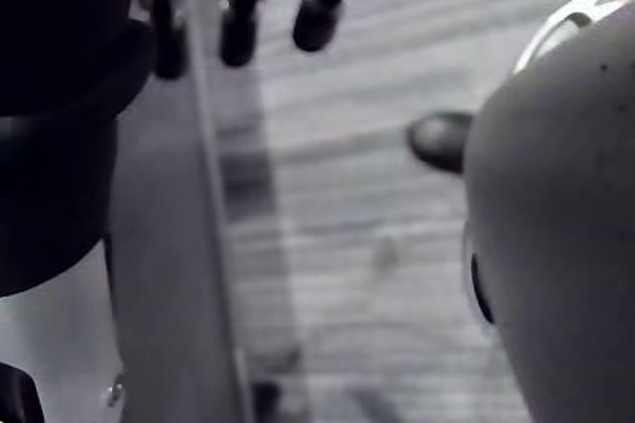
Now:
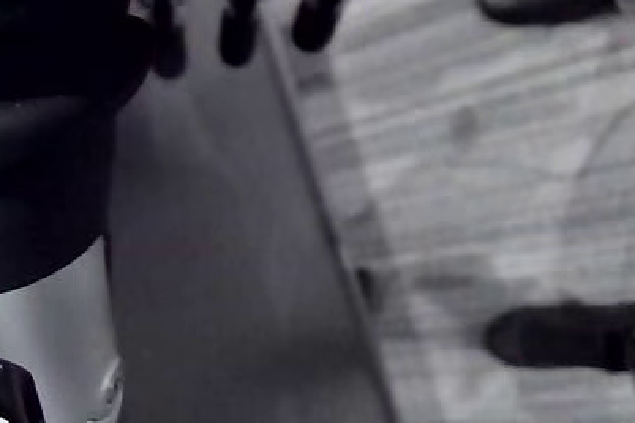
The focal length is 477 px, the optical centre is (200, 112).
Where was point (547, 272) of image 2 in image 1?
[444, 417]
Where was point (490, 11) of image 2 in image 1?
[419, 152]
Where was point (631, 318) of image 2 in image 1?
out of view
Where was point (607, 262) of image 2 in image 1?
[503, 419]
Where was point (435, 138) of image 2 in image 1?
[357, 263]
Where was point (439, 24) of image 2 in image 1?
[373, 156]
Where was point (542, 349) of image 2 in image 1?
out of view
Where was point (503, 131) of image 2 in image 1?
[418, 268]
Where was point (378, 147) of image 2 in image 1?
[303, 262]
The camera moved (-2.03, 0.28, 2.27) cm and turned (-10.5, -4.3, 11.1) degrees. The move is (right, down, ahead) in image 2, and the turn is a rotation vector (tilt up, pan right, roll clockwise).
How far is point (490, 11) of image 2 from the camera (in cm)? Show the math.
Match in image 1: (419, 152)
Lens distortion: small
With the camera's turn undone = (419, 152) rotated by (10.5, 4.3, -11.1) degrees = (461, 16)
Disparity in x = 461 - 490 = -29 px
Pixels from centre = 461 - 200 = 261 px
Depth = (focal length * move right - pixels from centre * move ahead) / disparity = (477 * (-2.03) - 261 * 2.27) / (-29) = (-968.31 - 592.47) / (-29) = -1560.78 / (-29) = 53.8 cm
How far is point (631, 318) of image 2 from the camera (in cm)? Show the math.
Match in image 1: out of view, so can't triangulate
Depth: about 51.1 cm
